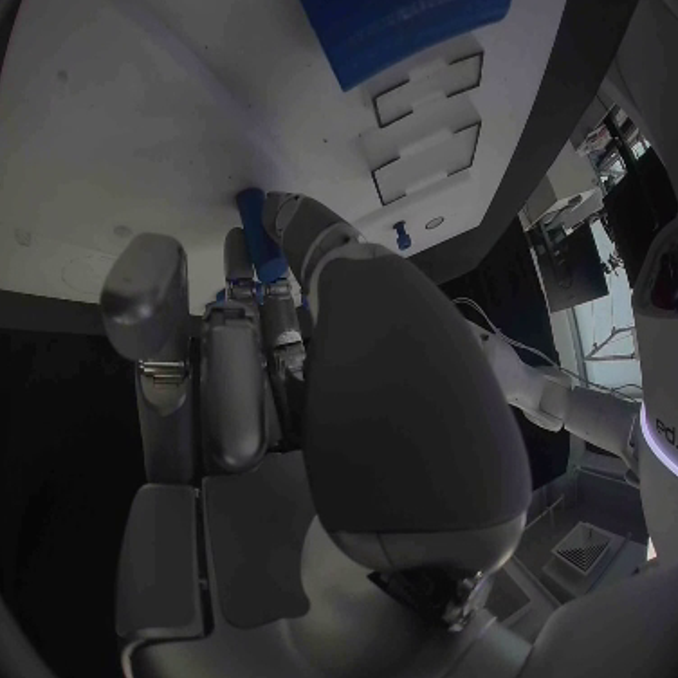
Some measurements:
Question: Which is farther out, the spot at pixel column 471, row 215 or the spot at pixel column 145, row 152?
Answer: The spot at pixel column 471, row 215.

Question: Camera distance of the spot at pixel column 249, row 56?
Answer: Approximately 6.0 centimeters.

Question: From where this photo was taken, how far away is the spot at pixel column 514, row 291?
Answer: Approximately 110.6 centimeters.

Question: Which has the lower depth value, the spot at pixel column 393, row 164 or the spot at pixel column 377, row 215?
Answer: The spot at pixel column 393, row 164.

